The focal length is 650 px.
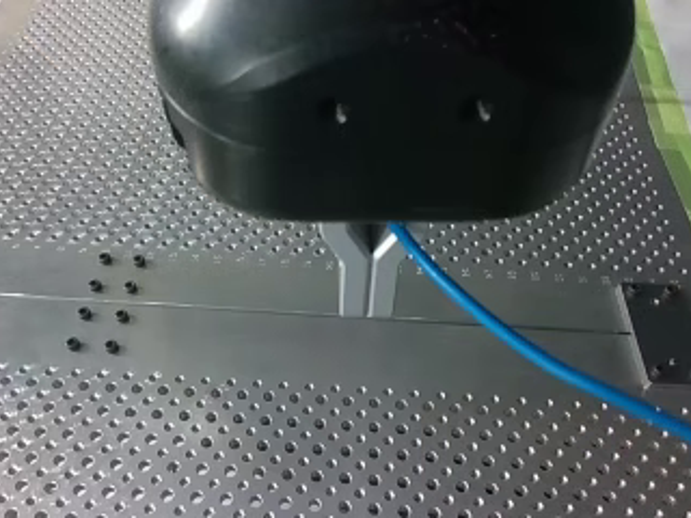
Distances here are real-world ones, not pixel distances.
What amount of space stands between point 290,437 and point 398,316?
5.48 inches

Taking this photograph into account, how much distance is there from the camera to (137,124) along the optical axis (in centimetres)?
69.6

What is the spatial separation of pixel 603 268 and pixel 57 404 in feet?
1.526

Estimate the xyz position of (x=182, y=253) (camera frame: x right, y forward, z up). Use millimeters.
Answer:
(-145, 579, 5)

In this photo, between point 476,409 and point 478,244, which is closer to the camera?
point 476,409

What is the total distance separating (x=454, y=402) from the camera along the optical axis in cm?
49.4

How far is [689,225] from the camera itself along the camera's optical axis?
630 millimetres

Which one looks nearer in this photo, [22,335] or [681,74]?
[22,335]

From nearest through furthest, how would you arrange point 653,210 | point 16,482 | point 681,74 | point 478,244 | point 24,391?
point 16,482, point 24,391, point 478,244, point 653,210, point 681,74

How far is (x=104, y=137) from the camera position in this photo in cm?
68.0

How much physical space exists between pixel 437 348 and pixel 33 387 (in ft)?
1.024

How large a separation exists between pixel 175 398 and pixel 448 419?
0.203 metres

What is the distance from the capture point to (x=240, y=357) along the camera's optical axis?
51.0cm

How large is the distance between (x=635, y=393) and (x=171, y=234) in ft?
1.341

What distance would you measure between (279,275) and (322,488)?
194mm

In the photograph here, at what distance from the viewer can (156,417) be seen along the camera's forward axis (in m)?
0.472

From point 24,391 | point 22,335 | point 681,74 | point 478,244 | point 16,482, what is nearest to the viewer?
point 16,482

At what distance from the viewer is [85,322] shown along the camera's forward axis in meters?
0.524

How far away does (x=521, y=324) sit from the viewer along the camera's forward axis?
545 mm

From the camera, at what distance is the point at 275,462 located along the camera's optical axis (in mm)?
455

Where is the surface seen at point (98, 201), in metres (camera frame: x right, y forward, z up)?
(-0.235, 0.617, 0.054)

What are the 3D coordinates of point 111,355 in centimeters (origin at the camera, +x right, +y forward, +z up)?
(-18.4, 50.6, -7.5)

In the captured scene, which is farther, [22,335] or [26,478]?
[22,335]
